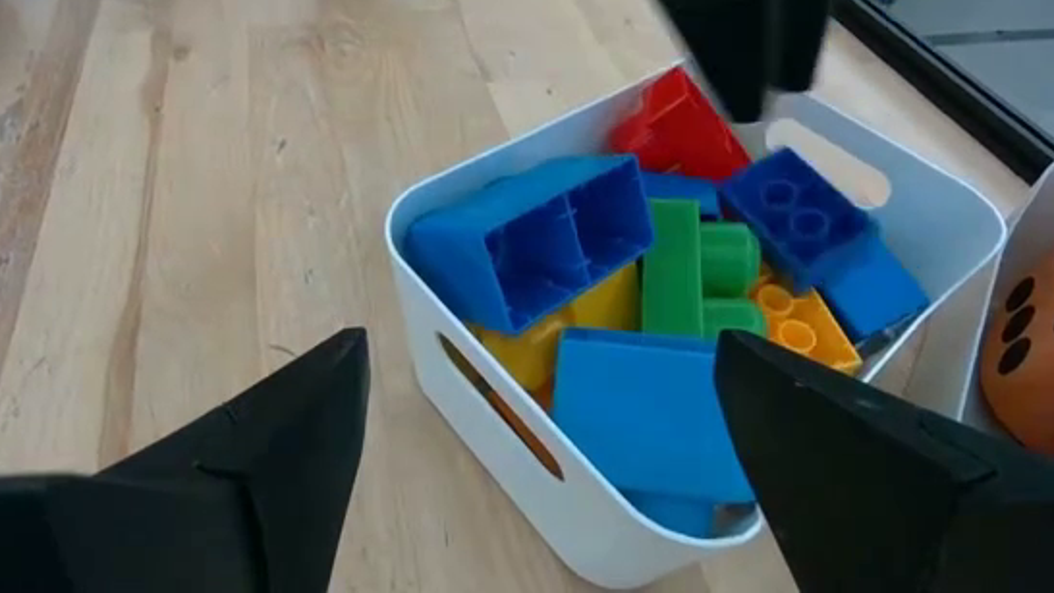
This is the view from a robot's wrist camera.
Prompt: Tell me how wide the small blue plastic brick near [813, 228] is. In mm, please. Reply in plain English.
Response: The physical width of the small blue plastic brick near [813, 228] comes out to 48 mm.

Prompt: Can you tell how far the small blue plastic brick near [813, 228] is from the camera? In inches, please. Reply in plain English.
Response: The distance from the camera to the small blue plastic brick near [813, 228] is 9 in.

